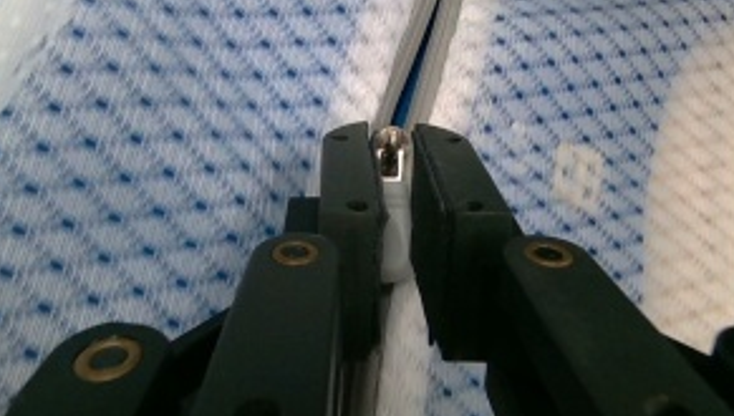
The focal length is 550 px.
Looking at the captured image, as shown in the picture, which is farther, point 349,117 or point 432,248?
point 349,117

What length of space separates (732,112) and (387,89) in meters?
0.100

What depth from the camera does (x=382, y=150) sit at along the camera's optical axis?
0.340ft

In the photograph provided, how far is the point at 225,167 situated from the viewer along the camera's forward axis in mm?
111

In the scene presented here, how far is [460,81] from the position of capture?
0.413 feet

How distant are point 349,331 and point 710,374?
44 millimetres

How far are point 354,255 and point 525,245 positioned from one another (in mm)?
23

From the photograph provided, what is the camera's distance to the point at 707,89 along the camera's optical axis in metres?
0.146

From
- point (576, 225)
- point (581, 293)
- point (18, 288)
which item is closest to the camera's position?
point (581, 293)

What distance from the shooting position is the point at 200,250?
0.107 metres

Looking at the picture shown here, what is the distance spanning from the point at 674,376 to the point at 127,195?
9.4 centimetres

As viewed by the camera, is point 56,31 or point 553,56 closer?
point 56,31

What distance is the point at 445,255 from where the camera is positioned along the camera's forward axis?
0.250 ft

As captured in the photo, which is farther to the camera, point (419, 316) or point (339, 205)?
point (419, 316)

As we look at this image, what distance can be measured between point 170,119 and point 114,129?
1.1 centimetres

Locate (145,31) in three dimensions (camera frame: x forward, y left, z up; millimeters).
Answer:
(111, 46, 37)

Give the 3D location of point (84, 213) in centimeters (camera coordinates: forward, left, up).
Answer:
(10.3, 5.4, -0.1)

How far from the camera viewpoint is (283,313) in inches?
2.44

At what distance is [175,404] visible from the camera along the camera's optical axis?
2.54 inches

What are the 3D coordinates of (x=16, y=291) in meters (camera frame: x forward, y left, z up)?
(0.098, 0.063, -0.015)

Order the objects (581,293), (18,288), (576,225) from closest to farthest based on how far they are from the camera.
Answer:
(581,293) → (18,288) → (576,225)

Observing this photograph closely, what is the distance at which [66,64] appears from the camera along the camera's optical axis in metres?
0.106
